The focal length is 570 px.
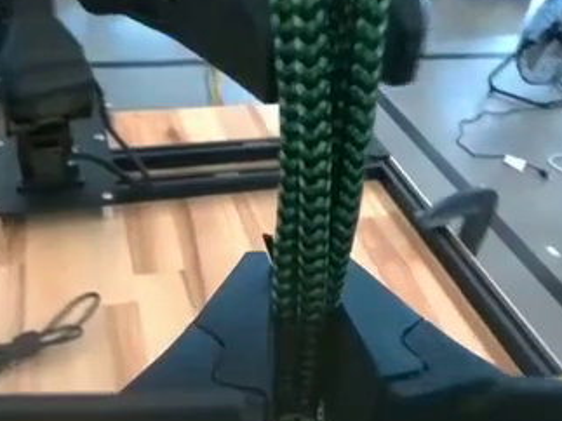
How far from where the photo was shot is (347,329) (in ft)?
0.253

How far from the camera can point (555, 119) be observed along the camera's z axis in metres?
2.748

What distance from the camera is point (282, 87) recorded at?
69mm

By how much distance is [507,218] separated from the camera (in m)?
2.081

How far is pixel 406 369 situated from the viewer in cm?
6.5

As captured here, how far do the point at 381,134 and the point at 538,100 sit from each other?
0.981 m

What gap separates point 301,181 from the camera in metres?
0.075

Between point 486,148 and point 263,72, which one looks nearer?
point 263,72

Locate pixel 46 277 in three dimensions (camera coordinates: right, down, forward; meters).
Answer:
(-0.204, 0.058, 0.478)

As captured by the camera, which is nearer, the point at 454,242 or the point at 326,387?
the point at 326,387

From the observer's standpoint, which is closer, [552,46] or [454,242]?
[454,242]

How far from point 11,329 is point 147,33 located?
9.119 feet

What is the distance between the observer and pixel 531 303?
1760 mm

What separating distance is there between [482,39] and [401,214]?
3187 mm

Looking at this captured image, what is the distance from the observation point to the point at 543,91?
9.675ft

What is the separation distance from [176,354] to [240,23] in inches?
1.93

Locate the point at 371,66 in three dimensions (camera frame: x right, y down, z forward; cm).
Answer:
(1.1, -1.8, 6.9)

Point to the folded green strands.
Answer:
[294, 254]
